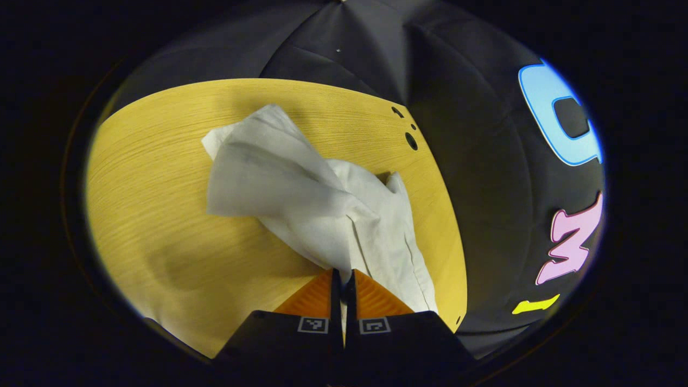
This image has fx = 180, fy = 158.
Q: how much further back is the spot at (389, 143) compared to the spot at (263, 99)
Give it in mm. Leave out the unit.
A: 144
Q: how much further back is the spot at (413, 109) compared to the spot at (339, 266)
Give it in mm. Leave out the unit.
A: 315
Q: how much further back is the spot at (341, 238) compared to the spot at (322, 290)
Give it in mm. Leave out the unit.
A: 46
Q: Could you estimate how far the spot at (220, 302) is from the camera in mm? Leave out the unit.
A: 73
